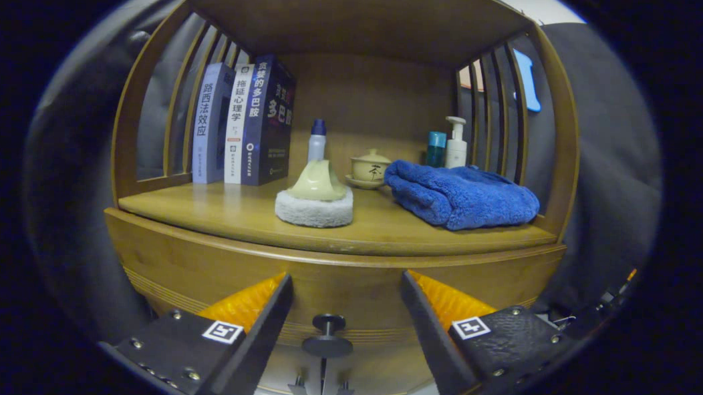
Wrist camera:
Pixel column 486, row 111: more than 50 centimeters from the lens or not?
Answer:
No.
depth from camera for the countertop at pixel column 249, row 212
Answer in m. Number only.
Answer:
0.197
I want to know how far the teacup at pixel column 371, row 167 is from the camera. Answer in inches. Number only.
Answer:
14.9
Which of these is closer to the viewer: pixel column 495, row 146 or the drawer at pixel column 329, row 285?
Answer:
drawer at pixel column 329, row 285
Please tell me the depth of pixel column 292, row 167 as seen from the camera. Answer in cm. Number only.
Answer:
48.7
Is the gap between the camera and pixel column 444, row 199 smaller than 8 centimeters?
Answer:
No.
